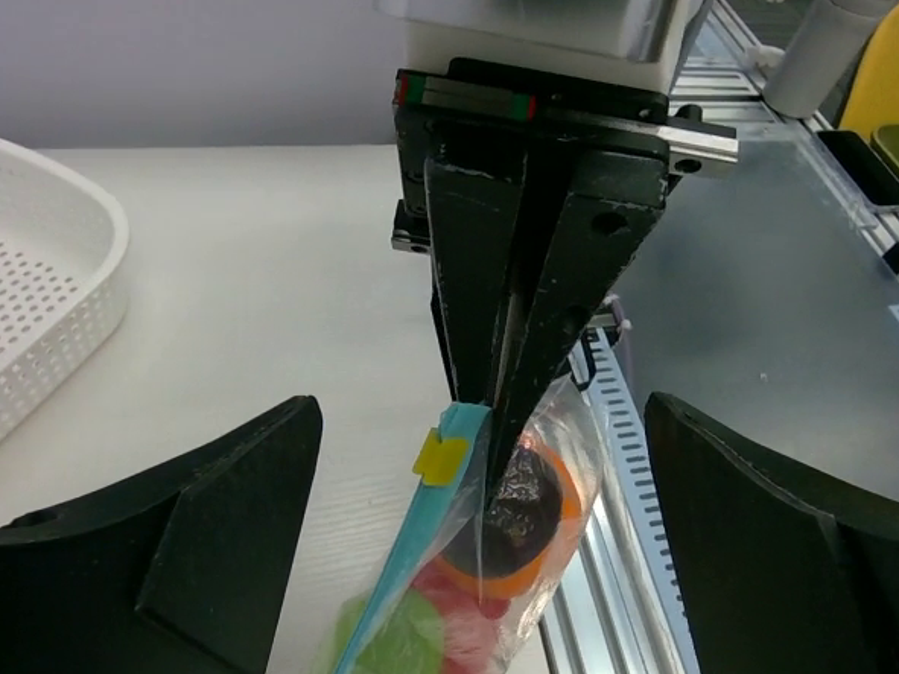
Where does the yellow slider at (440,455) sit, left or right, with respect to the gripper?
Left for the yellow slider at (440,455).
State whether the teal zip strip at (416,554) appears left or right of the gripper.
I'd say left.
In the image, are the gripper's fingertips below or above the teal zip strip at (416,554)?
The gripper's fingertips appear above the teal zip strip at (416,554) in the image.
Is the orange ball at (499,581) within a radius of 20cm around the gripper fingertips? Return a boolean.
True
